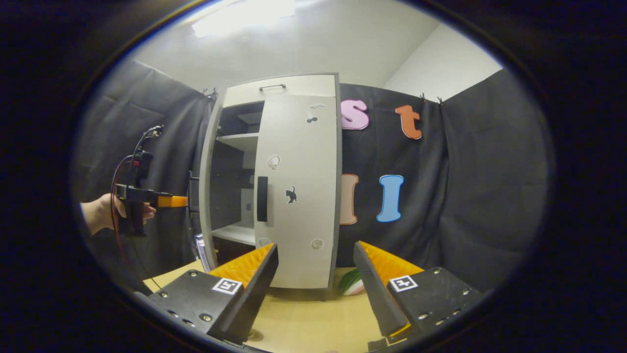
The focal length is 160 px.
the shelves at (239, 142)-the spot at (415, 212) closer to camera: The shelves at (239, 142)
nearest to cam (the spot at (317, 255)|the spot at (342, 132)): The spot at (317, 255)
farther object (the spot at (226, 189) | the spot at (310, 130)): The spot at (226, 189)
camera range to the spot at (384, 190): 33 in
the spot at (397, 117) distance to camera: 32 in
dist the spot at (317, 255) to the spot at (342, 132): 28 in
